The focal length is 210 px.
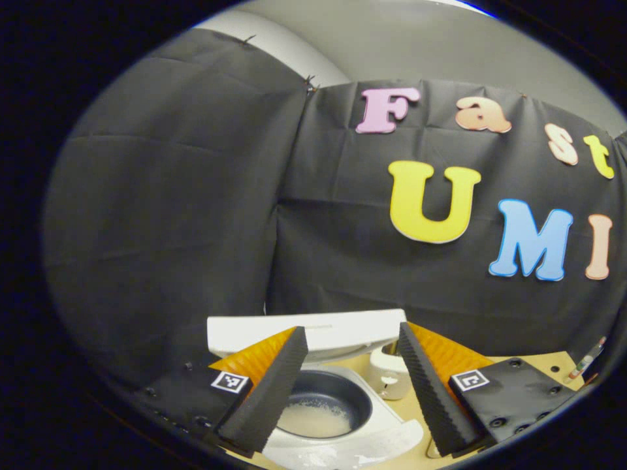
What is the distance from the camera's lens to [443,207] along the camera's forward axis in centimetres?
64.8

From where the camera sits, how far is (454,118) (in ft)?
1.997

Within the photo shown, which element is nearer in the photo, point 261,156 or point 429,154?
point 429,154

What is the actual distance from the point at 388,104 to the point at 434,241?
0.761m

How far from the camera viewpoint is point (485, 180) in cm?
54.7

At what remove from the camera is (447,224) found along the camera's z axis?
0.623 metres

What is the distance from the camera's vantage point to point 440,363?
0.074 m

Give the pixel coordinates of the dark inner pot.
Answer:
(322, 408)

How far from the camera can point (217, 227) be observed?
738 millimetres

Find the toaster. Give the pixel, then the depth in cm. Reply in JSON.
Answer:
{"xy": [388, 378], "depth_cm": 35.3}

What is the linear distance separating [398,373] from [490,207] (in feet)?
2.225

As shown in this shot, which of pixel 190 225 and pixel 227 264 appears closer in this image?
pixel 190 225

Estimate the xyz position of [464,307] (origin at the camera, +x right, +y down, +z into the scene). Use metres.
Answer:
(0.540, 0.310, 0.569)

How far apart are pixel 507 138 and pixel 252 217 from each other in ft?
3.792

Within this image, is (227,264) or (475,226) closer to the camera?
(475,226)

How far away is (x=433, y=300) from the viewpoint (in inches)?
25.03

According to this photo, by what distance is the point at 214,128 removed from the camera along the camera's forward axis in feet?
2.115

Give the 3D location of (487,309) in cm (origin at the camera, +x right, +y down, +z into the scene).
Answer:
(62.2, 31.7, 51.7)

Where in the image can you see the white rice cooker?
(349, 443)

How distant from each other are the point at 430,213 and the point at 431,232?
0.081 meters
